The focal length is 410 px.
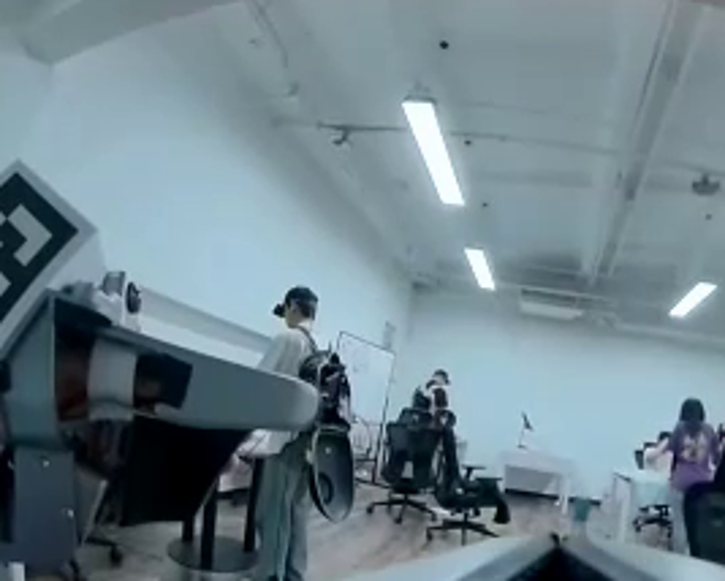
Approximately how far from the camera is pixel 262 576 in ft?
6.83

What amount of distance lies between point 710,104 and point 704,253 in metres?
2.55

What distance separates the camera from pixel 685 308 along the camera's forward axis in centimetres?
382.5

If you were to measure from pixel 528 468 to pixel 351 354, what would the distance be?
2.73 metres

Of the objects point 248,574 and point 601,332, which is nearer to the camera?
point 248,574

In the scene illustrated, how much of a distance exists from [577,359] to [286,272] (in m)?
3.69

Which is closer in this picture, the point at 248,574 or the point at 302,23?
the point at 248,574

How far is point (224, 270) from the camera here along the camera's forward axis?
342.4 centimetres

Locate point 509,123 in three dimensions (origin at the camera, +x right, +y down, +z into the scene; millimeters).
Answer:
(1112, -1436, 3196)

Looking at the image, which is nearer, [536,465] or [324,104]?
[324,104]

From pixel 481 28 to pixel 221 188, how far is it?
2164 mm

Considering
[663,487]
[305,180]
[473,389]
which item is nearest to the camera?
[663,487]

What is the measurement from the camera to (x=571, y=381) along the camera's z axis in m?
4.77

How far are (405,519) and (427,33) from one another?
4.11 metres

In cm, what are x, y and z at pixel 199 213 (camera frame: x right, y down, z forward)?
(-118.0, -54.4, 316.8)

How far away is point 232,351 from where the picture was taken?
11.617ft

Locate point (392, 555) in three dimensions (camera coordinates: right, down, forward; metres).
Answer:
(0.069, 1.927, 2.777)

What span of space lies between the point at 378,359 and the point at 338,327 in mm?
608

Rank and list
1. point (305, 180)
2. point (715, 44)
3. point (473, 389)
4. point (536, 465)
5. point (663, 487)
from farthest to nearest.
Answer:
point (473, 389) > point (536, 465) > point (305, 180) > point (663, 487) > point (715, 44)

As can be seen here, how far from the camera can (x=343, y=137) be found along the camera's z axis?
336.3cm

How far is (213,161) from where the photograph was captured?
3.21m

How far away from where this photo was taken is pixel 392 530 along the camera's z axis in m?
3.35

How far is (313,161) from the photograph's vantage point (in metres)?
4.20
